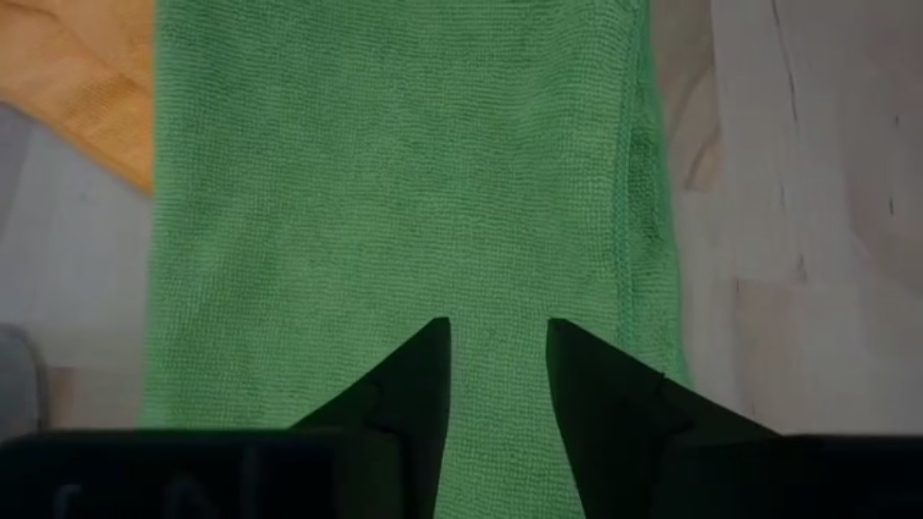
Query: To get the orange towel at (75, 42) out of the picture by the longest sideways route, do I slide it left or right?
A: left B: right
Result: B
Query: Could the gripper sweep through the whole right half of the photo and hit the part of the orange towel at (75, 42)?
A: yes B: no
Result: B
